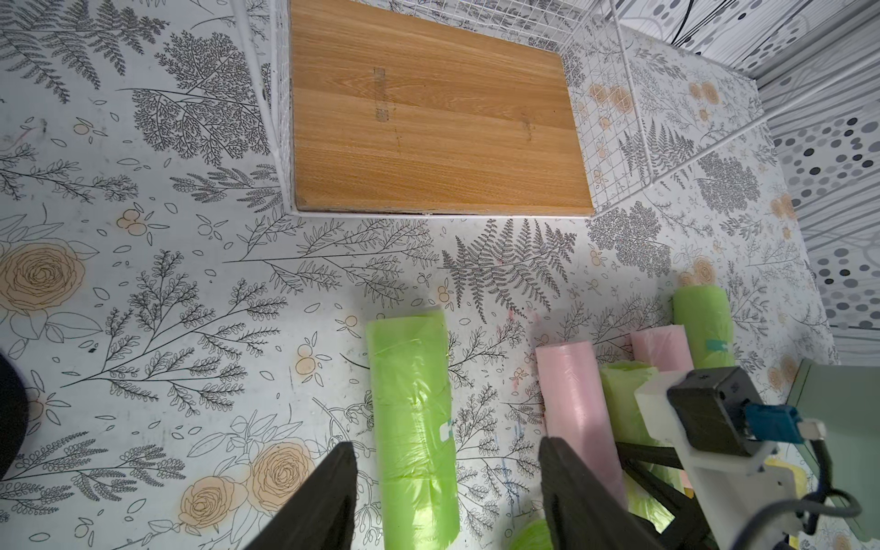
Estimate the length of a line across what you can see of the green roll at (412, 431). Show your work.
Actual size ≈ 5.0 cm
Endpoints: (374, 435), (451, 428)
Apparent size = √((451 − 374)² + (435 − 428)²) = 77 px
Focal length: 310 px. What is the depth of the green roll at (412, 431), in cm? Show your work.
Distance from the camera = focal length × actual size / apparent size = 310 × 5.0 / 77 = 20.1 cm
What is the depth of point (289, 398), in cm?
21.4
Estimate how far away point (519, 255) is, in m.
0.304
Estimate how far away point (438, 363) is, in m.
0.212
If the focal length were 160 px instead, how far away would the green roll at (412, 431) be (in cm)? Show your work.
Distance from the camera = focal length × actual size / apparent size = 160 × 5.0 / 77 = 10.4 cm
